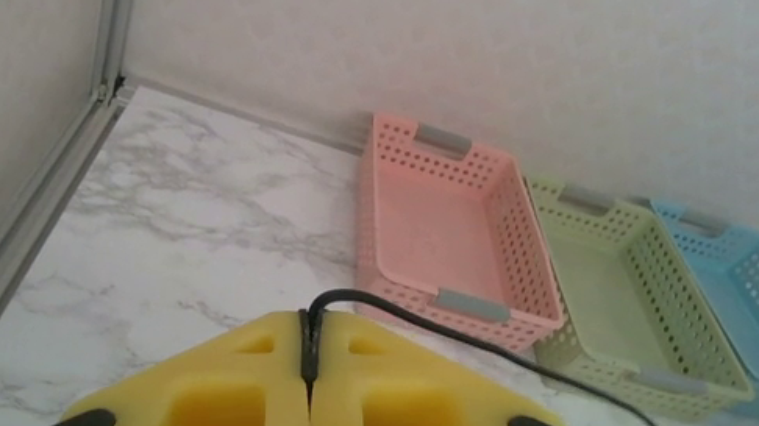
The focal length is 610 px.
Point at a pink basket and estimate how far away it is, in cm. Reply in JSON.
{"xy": [450, 236], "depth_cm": 79.6}
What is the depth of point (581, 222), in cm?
85.9
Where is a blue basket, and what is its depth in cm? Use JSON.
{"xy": [758, 301], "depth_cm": 87.7}
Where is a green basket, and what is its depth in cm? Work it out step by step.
Position in the image: (641, 337)
Endpoints: (542, 180), (668, 415)
Apparent size = sqrt((668 - 542)^2 + (415 - 180)^2) = 267 px
True size: about 31.4 cm
Depth = focal length * true size / apparent size = 610 * 31.4 / 267 = 71.7 cm
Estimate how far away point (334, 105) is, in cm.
86.6
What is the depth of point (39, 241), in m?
0.60
